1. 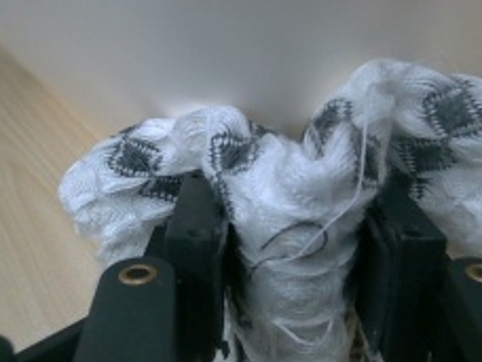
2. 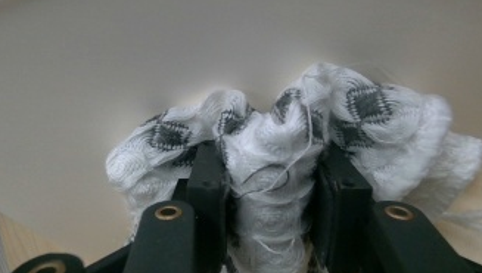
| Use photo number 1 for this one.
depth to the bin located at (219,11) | 0.076 m |
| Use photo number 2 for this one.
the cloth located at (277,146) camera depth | 0.075 m |
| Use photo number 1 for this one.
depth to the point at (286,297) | 0.080 m |
